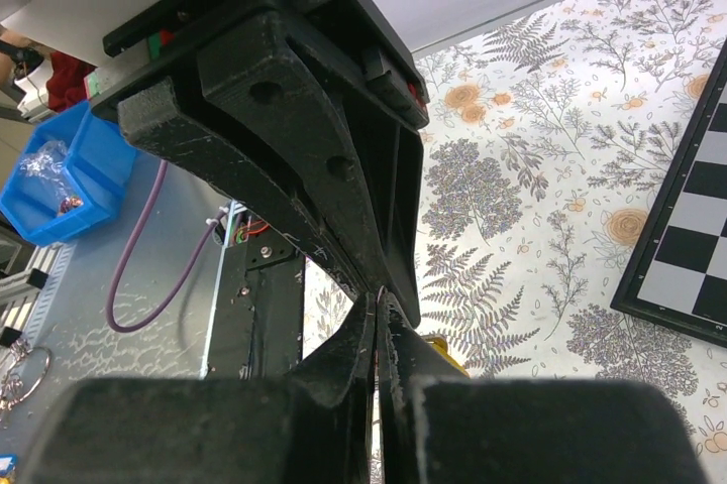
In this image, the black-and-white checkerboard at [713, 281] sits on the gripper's right.
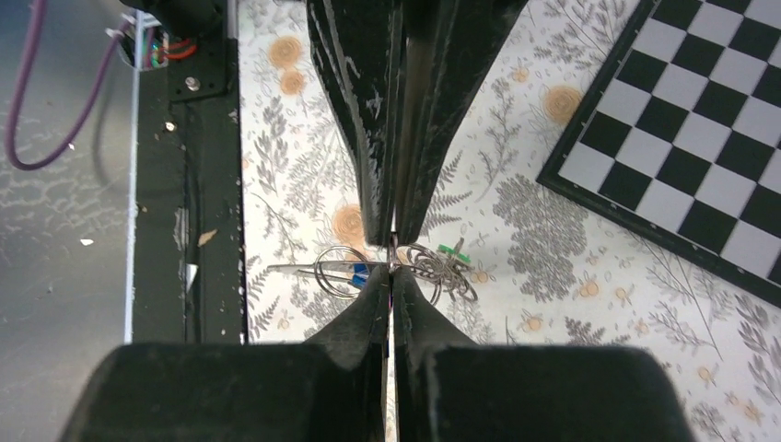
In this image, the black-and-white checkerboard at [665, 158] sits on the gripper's right.
